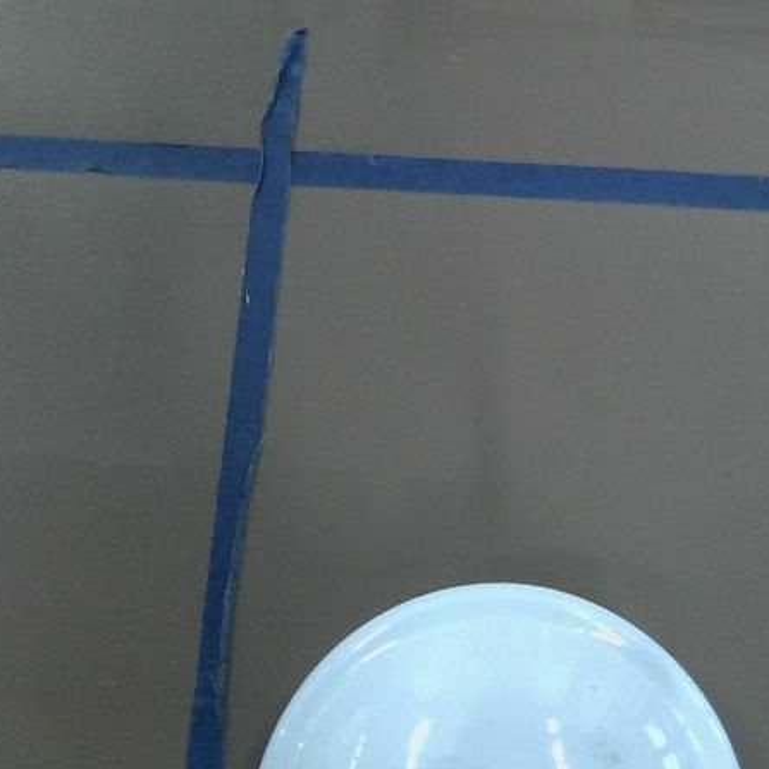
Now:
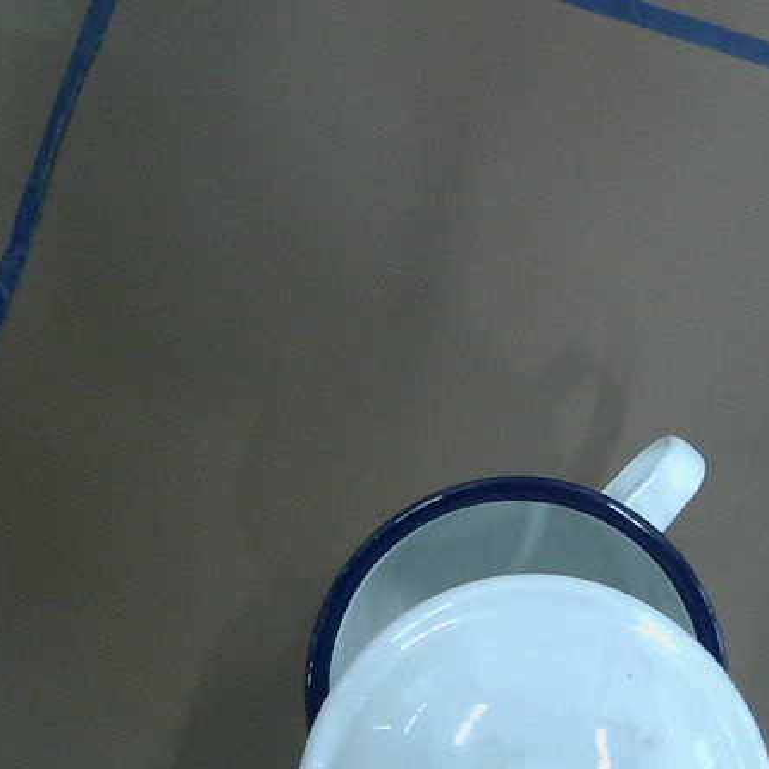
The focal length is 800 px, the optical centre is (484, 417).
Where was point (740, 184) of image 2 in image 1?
out of view
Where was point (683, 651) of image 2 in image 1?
moved
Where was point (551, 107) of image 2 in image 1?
out of view
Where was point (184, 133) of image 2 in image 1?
[430, 559]
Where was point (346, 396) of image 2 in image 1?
out of view
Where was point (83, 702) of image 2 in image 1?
out of view
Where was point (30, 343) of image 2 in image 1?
out of view
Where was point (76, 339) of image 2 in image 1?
out of view
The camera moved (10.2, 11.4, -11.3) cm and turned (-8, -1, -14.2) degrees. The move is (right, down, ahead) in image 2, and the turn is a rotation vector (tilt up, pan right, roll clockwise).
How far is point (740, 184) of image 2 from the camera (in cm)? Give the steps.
Match in image 1: out of view, so can't triangulate
Depth by eye ≈ 30.8 cm
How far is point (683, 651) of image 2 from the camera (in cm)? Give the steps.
Match in image 1: it moved, so can't triangulate
Depth by eye ≈ 16.6 cm
